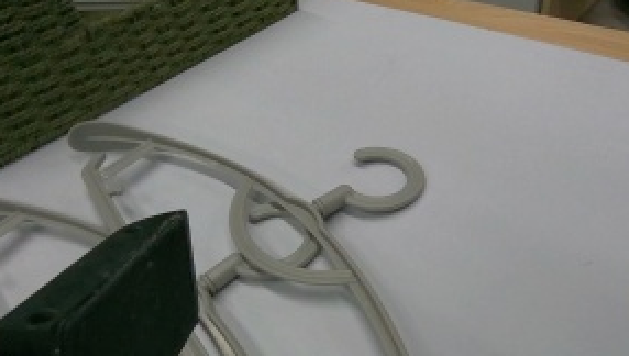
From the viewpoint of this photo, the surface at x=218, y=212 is 33.6 cm away.
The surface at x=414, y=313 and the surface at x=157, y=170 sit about 23.6 cm from each other.
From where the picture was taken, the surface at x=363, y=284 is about 25.4 cm away.
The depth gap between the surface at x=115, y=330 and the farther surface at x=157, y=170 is 31.5 cm.
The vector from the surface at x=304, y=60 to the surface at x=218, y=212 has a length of 20.5 cm.
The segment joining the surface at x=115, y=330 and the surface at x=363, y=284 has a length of 19.5 cm.
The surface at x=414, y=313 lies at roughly 24.4 cm from the camera.
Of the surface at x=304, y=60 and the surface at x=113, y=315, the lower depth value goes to the surface at x=113, y=315.
